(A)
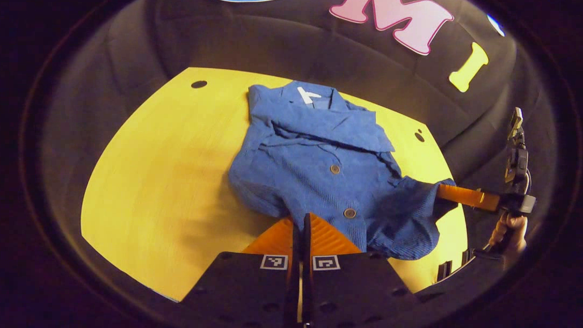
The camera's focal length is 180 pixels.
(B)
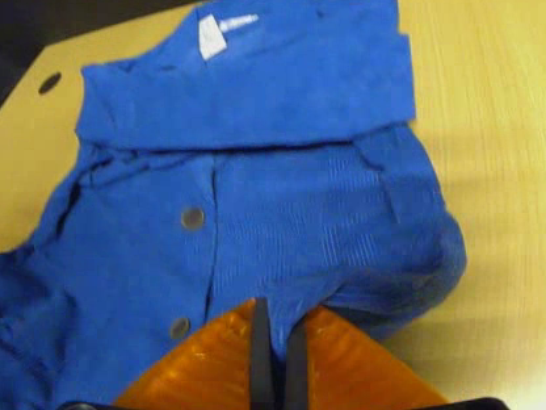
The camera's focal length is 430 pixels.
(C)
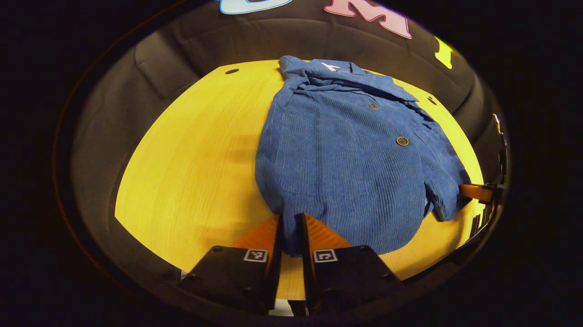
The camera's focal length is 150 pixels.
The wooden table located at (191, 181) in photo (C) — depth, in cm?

17.8 cm

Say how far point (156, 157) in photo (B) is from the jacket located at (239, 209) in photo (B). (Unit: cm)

10.3 cm

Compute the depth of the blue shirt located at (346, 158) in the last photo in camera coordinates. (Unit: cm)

18.3 cm

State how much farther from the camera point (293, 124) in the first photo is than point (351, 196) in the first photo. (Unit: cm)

4.7 cm

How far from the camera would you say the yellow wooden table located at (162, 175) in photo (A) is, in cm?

27.1 cm

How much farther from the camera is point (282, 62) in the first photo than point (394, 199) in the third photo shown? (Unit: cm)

34.8 cm

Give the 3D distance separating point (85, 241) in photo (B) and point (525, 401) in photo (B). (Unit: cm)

37.9 cm

